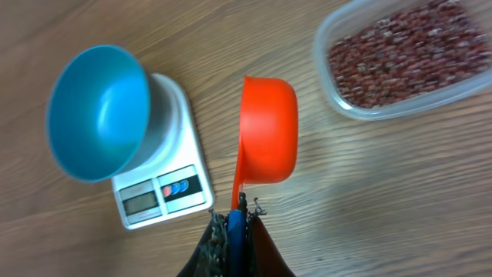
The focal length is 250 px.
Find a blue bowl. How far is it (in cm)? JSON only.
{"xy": [100, 102], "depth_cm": 37.1}
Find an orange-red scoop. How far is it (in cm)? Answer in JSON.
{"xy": [267, 154], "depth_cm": 10.2}
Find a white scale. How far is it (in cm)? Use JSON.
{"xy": [163, 191], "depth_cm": 35.4}
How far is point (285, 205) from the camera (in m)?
0.315
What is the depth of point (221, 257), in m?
0.063
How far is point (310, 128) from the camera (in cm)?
31.4
